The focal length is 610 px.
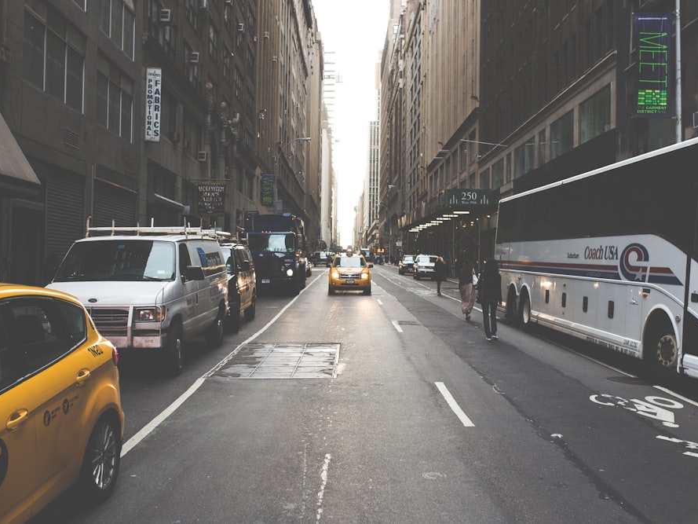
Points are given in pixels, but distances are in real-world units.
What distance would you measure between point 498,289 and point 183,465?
10.1 metres

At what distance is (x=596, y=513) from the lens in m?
4.51

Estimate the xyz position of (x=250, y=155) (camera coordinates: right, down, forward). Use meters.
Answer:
(-8.23, -8.89, 50.83)

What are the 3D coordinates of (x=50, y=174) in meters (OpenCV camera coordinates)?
(-8.71, -2.55, 17.88)

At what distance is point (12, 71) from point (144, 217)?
11.3 m

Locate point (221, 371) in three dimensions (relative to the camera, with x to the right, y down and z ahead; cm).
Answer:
(-210, 180, 1001)

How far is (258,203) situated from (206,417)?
51.9 meters

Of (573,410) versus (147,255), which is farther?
(147,255)

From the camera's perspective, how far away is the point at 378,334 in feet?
48.5

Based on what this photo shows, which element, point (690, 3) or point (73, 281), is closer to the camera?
point (73, 281)

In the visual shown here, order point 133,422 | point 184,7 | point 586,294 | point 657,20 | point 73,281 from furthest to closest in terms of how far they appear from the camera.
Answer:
point 184,7 > point 657,20 > point 586,294 > point 73,281 > point 133,422

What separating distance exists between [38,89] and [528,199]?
540 inches

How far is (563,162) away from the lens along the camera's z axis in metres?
31.3

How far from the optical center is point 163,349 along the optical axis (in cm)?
908

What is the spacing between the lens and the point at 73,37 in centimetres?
1924

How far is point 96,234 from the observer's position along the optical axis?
1811 centimetres

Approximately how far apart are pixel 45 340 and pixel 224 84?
39441 millimetres

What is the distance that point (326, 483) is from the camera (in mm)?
5075

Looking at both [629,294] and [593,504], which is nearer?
[593,504]

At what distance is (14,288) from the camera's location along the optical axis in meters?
4.00

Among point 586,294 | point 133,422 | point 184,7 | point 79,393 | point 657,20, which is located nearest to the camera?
point 79,393

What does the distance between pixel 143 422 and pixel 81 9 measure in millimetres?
17076

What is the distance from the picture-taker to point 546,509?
4566mm
